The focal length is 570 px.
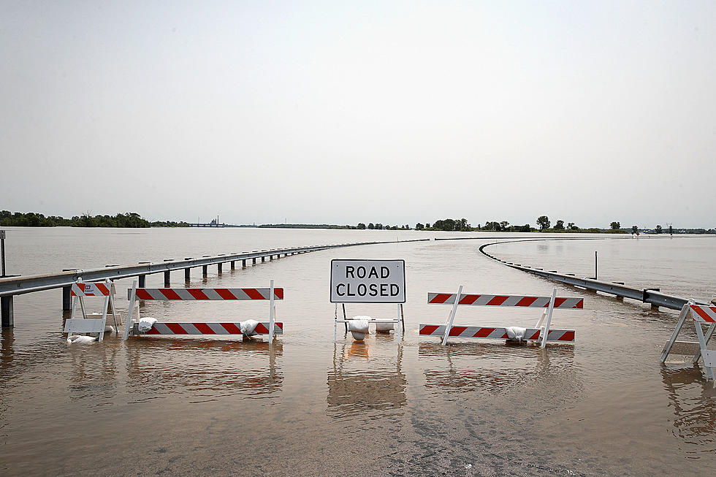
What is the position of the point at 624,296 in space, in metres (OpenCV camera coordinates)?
(8.06, 1.75, 17.34)

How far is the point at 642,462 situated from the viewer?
486 centimetres

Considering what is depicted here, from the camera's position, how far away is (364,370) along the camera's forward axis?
820 cm

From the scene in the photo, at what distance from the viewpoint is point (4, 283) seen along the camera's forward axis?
36.9 ft

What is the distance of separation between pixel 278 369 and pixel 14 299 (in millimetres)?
12910

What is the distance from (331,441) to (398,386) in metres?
2.14

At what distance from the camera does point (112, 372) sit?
26.1ft

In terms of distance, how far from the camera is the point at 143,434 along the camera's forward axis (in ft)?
17.8

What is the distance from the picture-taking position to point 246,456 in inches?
193

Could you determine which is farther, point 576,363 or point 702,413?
point 576,363

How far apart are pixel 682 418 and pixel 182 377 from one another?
6015 mm

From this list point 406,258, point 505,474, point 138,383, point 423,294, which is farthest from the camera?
point 406,258

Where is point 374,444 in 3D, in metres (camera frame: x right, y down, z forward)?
(0.15, 1.88, 5.21)

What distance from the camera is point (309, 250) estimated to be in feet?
185

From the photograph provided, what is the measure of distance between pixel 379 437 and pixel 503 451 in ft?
3.71

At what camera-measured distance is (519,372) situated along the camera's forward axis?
324 inches

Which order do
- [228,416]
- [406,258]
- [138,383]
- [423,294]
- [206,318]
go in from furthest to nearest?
[406,258] > [423,294] > [206,318] > [138,383] > [228,416]

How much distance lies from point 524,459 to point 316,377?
137 inches

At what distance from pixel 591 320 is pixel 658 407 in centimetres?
728

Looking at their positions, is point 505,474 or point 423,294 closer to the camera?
point 505,474

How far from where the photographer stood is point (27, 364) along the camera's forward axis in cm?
839

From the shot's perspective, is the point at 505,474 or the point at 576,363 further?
the point at 576,363

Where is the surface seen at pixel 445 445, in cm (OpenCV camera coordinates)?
(79, 188, 520)
